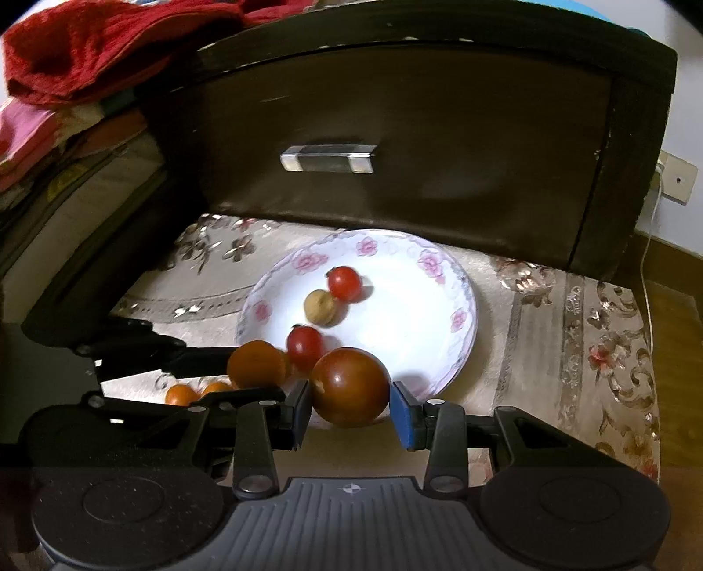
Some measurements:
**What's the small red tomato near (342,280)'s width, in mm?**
Approximately 27mm

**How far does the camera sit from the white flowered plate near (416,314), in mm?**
Approximately 249mm

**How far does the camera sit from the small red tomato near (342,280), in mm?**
Approximately 260mm

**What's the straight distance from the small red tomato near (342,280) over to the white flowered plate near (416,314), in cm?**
Approximately 6.4cm

